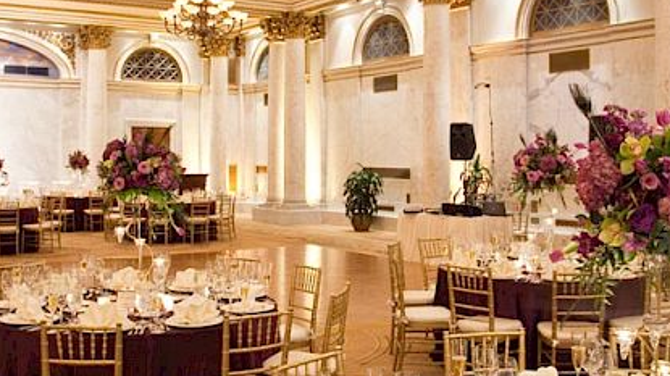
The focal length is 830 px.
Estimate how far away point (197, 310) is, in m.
4.617
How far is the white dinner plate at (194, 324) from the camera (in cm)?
459.4
